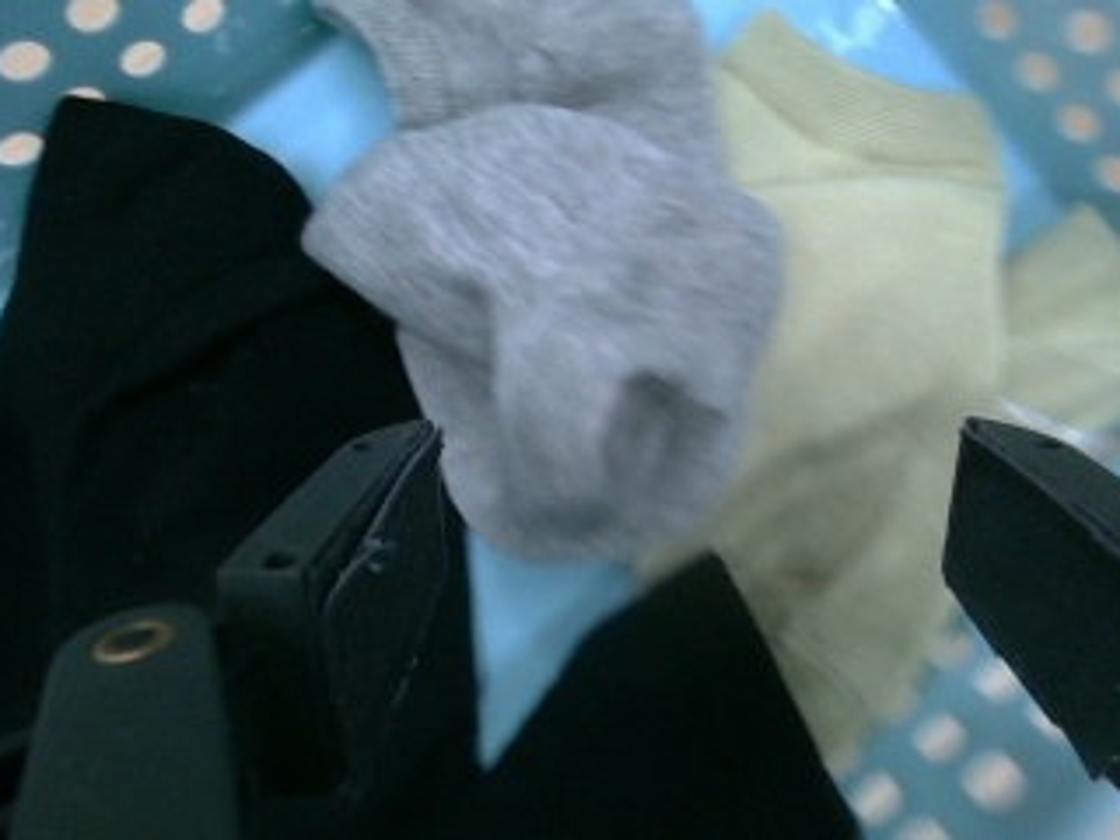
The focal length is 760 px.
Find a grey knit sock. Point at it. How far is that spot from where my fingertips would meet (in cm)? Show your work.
Where the fingertips would meet: at (692, 463), depth ≈ 11.2 cm
Grey knit sock: at (544, 225), depth ≈ 14.5 cm
Forward = object depth − fingertip depth = 14.5 − 11.2 = 3.3 cm
Right of the fingertips ≈ -2.5 cm
Down from the fingertips ≈ -4.4 cm
Straight-line distance = √(forward² + right² + down²) = √(3.3² + (-2.5)² + (-4.4)²) = 6.0 cm
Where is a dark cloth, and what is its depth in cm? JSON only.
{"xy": [194, 365], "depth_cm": 15.1}
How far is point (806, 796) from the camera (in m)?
0.139
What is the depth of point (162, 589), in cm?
15.4
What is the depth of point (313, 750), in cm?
6.9
